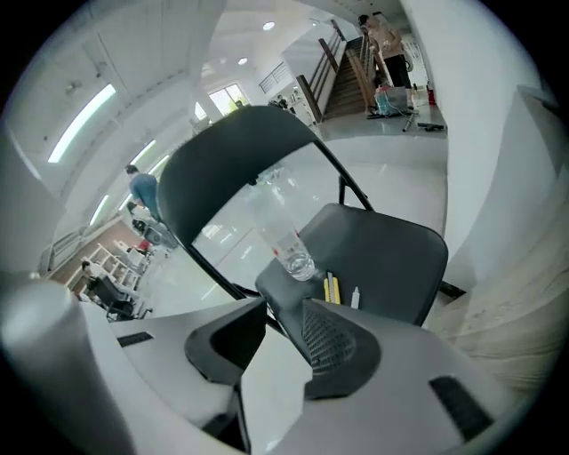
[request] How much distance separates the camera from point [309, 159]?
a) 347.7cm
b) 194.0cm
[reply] b) 194.0cm
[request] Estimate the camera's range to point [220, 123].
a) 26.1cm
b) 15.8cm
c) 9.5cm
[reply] a) 26.1cm
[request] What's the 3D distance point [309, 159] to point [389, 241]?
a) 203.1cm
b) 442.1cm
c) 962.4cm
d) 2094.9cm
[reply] a) 203.1cm
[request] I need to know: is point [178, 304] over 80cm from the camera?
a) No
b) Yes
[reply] b) Yes
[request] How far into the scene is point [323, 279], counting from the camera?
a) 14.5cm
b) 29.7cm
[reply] b) 29.7cm
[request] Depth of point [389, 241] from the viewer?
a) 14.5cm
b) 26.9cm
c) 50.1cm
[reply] b) 26.9cm
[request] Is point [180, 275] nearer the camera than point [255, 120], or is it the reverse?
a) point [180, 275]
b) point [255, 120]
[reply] b) point [255, 120]
